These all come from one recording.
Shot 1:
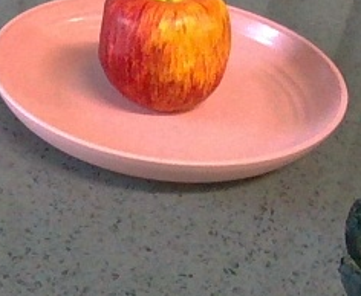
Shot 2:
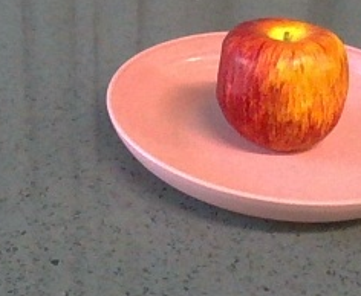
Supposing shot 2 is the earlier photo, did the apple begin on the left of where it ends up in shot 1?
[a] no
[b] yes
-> a
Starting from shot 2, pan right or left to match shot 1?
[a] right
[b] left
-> a
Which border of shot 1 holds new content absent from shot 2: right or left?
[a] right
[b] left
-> a
